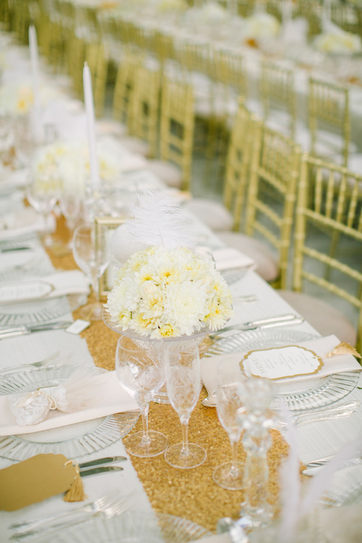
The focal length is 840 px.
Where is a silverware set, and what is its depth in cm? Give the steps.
Pixel: (73, 516)
Edge pixels: (10, 537), (136, 496)
Size in pixels = √((136 − 10)² + (537 − 496)²) = 133 px
Real size ≈ 18.9 cm
Depth = focal length × real size / size in pixels = 840 × 18.9 / 133 = 119.4 cm
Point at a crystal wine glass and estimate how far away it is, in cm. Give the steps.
Pixel: (229, 424)
Edge pixels: (223, 360), (230, 489)
Size in pixels = √((230 − 223)² + (489 − 360)²) = 129 px
Real size ≈ 18.8 cm
Depth = focal length × real size / size in pixels = 840 × 18.8 / 129 = 122.4 cm
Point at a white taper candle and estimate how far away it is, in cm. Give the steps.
Pixel: (90, 126)
Edge pixels: (85, 62), (94, 187)
Size in pixels = √((94 − 85)² + (187 − 62)²) = 125 px
Real size ≈ 27.3 cm
Depth = focal length × real size / size in pixels = 840 × 27.3 / 125 = 183.5 cm
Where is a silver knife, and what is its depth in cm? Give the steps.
Pixel: (262, 324)
Edge pixels: (209, 335), (301, 317)
Size in pixels = √((301 − 209)² + (335 − 317)²) = 94 px
Real size ≈ 18.8 cm
Depth = focal length × real size / size in pixels = 840 × 18.8 / 94 = 168.0 cm
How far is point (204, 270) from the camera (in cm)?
132.0
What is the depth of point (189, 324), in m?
1.260
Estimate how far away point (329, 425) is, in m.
1.366
